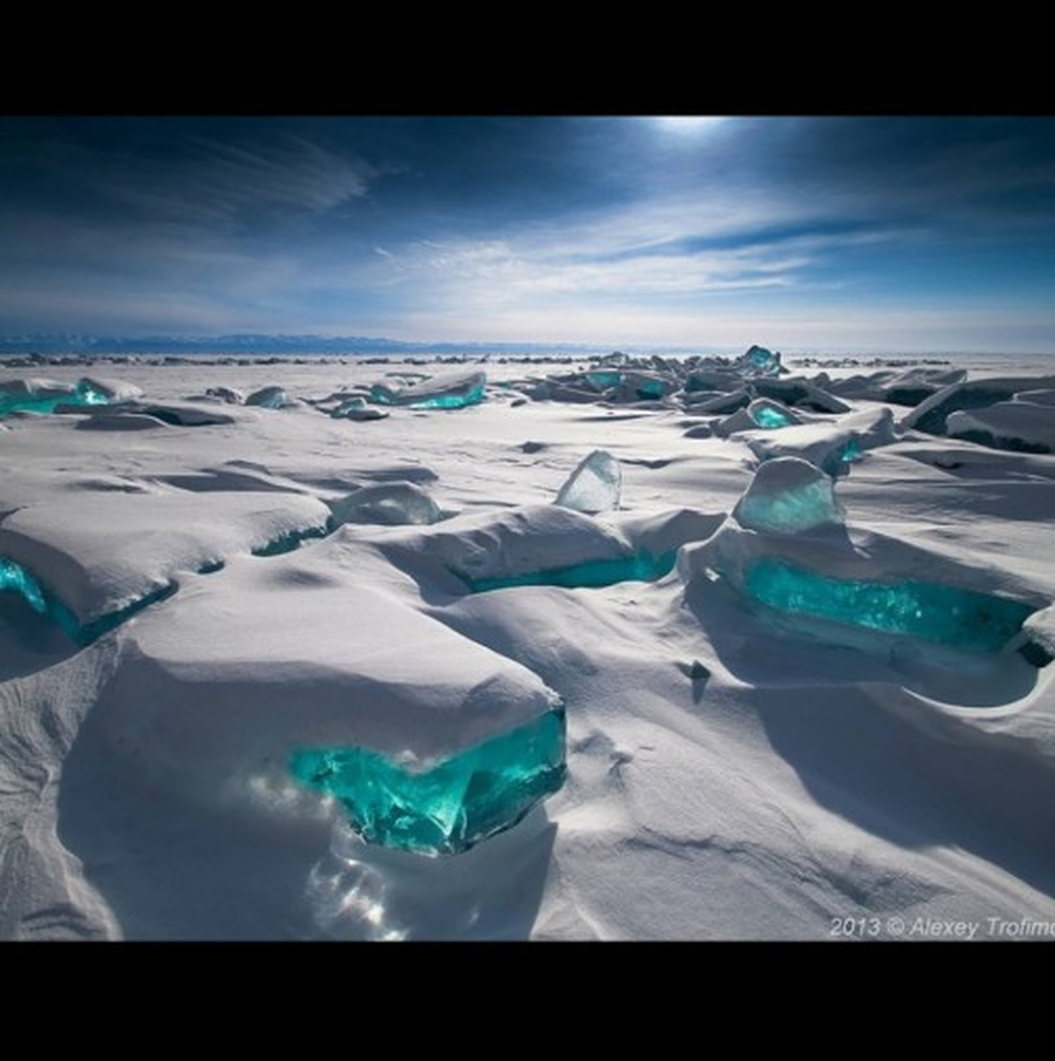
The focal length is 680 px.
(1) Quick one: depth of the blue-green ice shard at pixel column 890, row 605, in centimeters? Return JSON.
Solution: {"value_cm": 232.6}
